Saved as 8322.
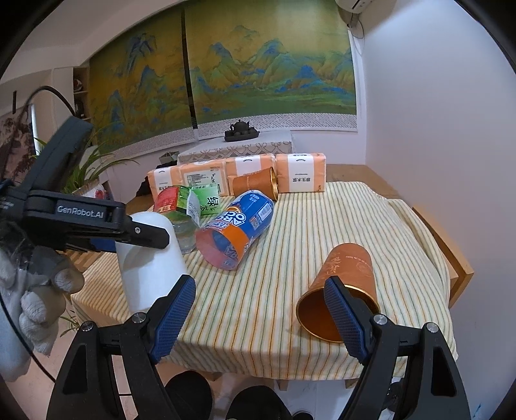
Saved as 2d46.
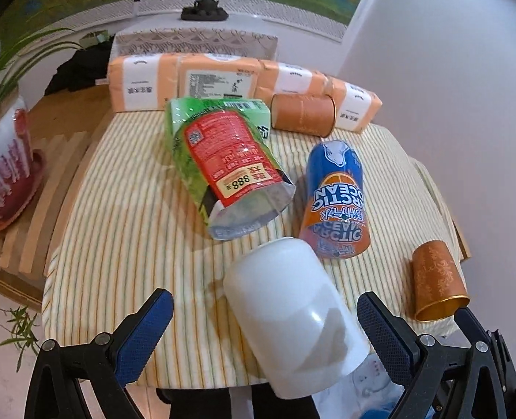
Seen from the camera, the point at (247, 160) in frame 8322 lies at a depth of 17.1 inches.
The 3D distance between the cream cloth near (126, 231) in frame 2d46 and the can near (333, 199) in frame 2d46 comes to 7.6 inches.
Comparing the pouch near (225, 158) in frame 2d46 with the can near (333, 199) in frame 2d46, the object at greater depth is the can.
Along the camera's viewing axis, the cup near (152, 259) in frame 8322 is 6.3 inches out.
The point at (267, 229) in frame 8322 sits 13.3 inches from the camera.
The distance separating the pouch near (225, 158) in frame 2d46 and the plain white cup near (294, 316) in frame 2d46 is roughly 4.6 inches.
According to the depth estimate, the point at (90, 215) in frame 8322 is 3.7 inches from the camera.
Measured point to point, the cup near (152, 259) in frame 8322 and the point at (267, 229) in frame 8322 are 8.3 inches apart.
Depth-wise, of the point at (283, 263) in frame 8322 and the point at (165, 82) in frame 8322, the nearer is the point at (283, 263) in frame 8322.
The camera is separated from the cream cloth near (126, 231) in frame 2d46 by 7.4 inches.
